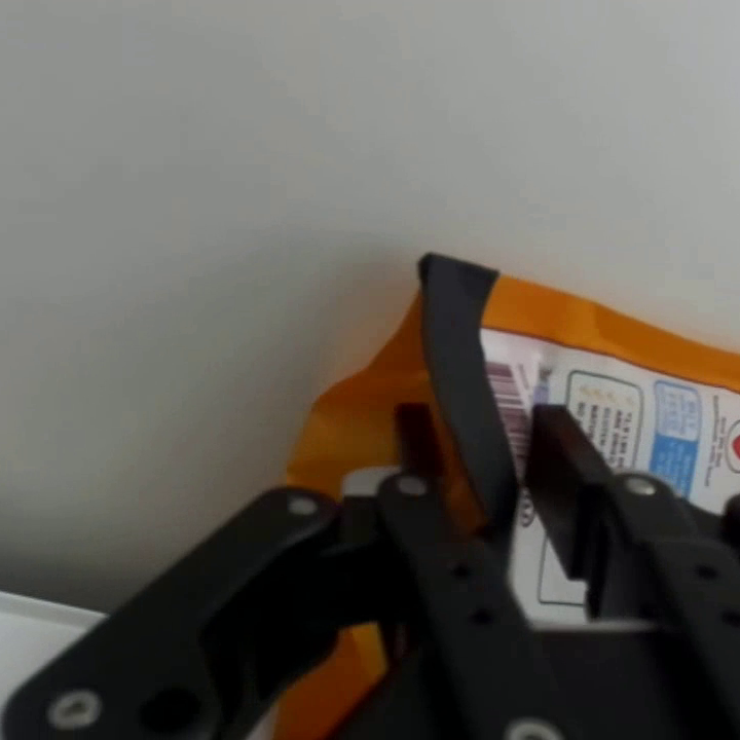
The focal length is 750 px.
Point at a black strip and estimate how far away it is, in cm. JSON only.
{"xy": [466, 381], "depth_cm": 15.7}
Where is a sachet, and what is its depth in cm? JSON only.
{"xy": [707, 443], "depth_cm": 19.8}
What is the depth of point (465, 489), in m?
0.153
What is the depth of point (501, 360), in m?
0.171
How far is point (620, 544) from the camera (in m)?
0.111
